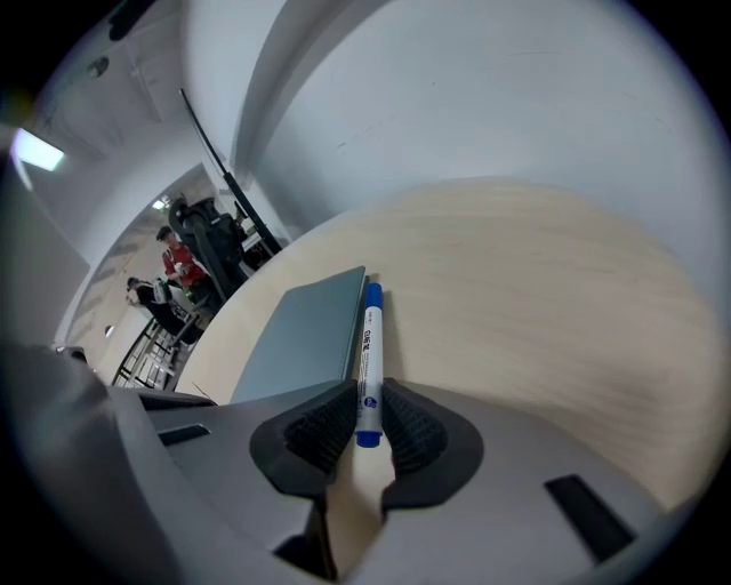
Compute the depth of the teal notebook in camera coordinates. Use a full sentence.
The teal notebook is at a depth of 186 mm.
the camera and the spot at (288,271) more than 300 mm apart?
Yep
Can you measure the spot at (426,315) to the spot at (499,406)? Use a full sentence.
As the crow flies, the spot at (426,315) to the spot at (499,406) is 90 mm.
